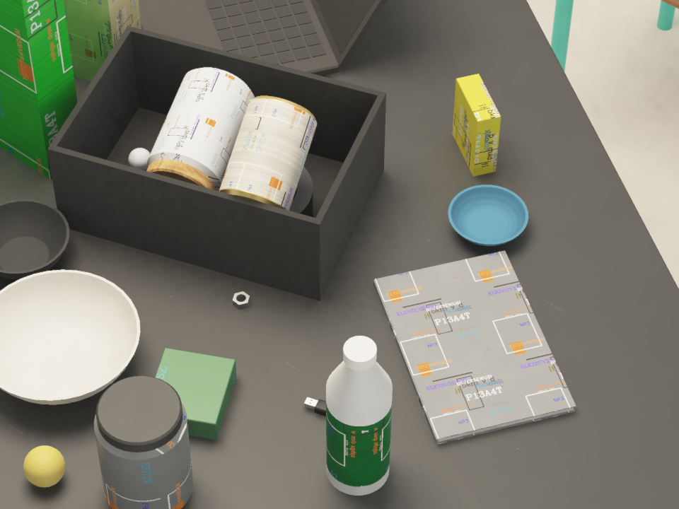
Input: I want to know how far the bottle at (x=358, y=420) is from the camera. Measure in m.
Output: 1.76 m.
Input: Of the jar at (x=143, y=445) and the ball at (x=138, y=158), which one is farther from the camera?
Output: The ball.
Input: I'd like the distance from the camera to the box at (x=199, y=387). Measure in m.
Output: 1.91 m.
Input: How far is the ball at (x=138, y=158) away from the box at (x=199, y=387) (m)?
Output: 0.32 m.
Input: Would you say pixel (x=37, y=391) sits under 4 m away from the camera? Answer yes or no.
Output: Yes.
